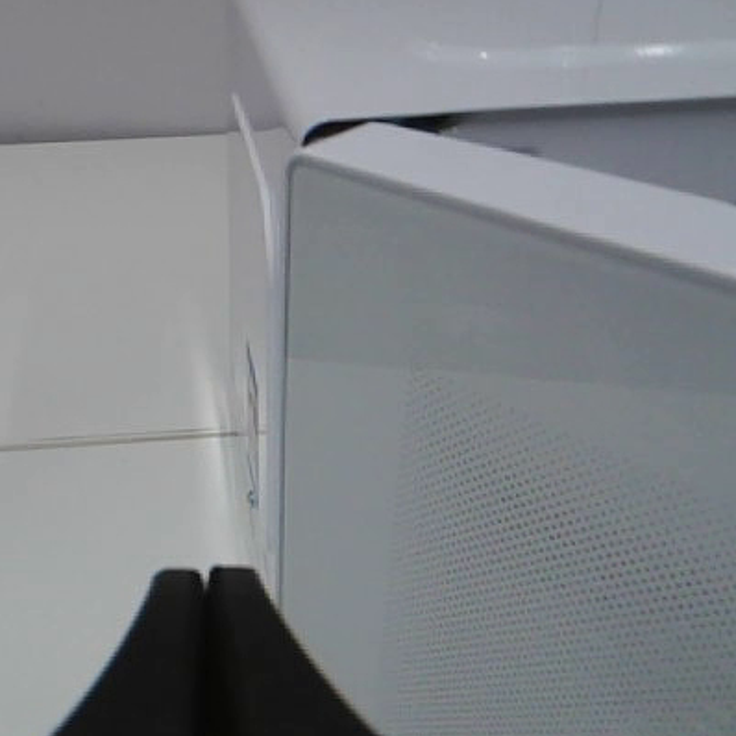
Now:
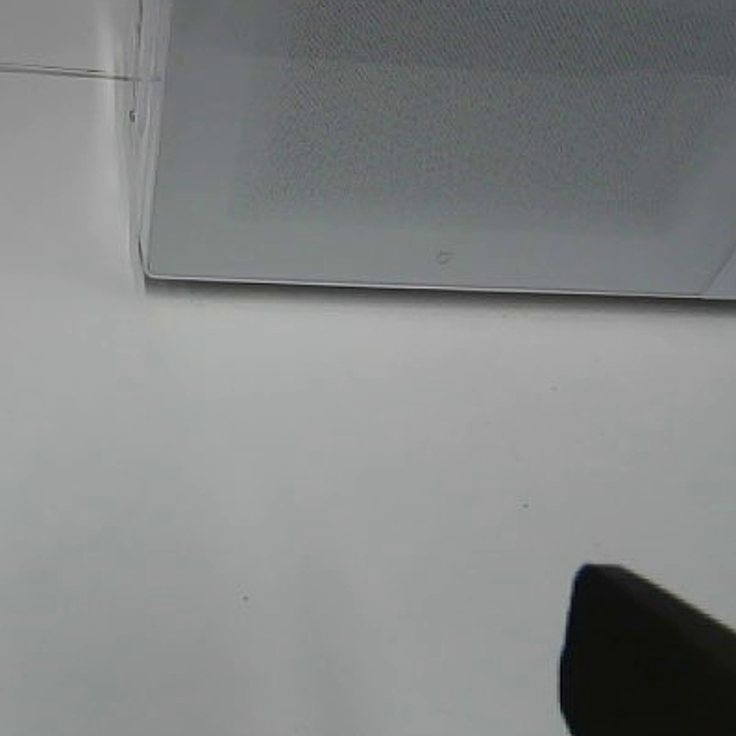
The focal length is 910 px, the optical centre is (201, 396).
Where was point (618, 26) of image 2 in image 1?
out of view
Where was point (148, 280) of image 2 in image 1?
out of view
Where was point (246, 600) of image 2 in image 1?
out of view
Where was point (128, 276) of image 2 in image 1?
out of view
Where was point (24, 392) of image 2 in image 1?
out of view
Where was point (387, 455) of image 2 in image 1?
out of view
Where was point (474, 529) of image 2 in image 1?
out of view
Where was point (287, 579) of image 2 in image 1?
out of view
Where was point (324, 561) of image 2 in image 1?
out of view
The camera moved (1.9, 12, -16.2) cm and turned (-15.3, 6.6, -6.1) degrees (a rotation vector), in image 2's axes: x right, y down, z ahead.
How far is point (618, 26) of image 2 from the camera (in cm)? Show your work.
Same point in image 1: out of view, so can't triangulate
Estimated depth ≈ 42.4 cm
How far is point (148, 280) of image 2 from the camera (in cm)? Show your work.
Same point in image 1: out of view, so can't triangulate
Estimated depth ≈ 54.6 cm
